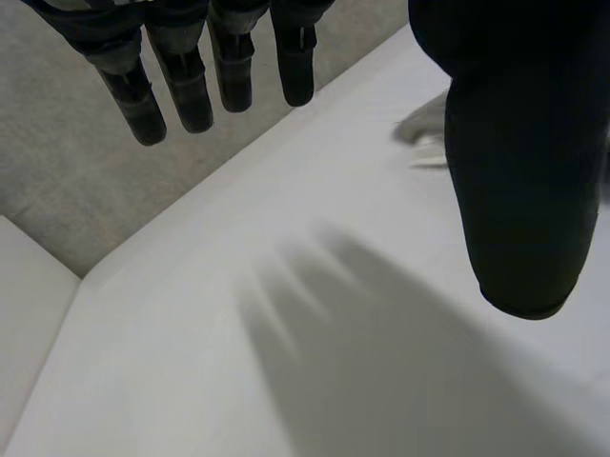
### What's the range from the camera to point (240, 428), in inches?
It's roughly 7.1 inches from the lens.

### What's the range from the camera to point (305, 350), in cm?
It's about 19.8 centimeters away.

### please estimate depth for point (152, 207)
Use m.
That's 0.660 meters.

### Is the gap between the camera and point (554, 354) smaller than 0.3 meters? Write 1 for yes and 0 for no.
1

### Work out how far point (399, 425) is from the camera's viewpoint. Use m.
Approximately 0.143 meters.

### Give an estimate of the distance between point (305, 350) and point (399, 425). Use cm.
~6.7 centimeters

